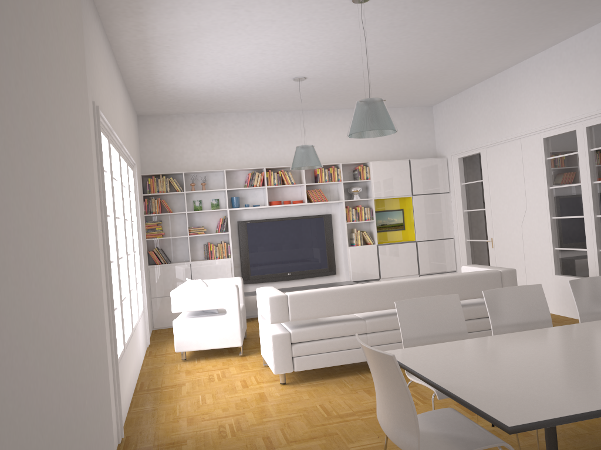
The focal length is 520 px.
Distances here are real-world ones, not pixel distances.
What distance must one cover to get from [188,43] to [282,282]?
4.69 metres

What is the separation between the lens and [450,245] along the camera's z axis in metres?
9.41

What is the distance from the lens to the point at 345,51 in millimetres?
6213

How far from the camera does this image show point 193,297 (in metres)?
6.02

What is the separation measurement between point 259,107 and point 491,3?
449 cm

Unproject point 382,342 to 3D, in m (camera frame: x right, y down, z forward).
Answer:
(0.80, 1.25, 5.05)

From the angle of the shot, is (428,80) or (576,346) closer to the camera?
(576,346)

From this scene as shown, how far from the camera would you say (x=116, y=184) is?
5.37 metres

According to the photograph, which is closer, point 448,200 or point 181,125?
point 181,125

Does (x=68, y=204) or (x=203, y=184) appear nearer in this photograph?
(x=68, y=204)

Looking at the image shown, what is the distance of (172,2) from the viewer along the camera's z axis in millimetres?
4496

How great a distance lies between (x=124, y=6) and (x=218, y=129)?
14.6ft

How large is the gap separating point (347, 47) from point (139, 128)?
4.16m

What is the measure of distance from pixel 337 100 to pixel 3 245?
7.91m

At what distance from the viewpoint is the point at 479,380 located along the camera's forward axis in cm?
238

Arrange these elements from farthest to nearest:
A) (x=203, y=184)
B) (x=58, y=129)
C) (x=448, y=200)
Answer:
(x=448, y=200), (x=203, y=184), (x=58, y=129)

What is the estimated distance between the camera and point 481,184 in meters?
9.85

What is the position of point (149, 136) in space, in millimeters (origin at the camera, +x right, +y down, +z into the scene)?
(-2522, -1292, 8682)

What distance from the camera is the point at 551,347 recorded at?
2827 mm

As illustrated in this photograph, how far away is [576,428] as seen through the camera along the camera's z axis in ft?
11.3

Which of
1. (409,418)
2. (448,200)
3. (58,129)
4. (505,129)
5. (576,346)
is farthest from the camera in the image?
(448,200)

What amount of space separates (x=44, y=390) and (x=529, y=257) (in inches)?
285

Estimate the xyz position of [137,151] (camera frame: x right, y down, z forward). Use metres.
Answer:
(-2.52, -0.97, 8.04)
